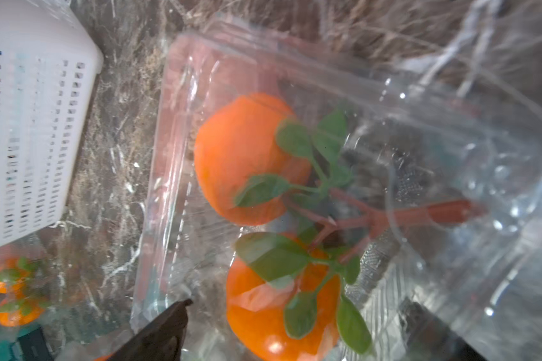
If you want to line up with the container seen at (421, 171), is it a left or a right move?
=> right
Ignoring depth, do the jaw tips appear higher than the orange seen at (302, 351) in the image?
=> Yes.
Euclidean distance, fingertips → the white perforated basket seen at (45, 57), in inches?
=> 11.3 inches.
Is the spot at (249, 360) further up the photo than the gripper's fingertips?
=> No.
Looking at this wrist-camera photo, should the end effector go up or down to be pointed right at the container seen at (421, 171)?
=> Looks like up.
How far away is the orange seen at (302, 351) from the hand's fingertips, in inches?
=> The orange seen at (302, 351) is 0.7 inches away.
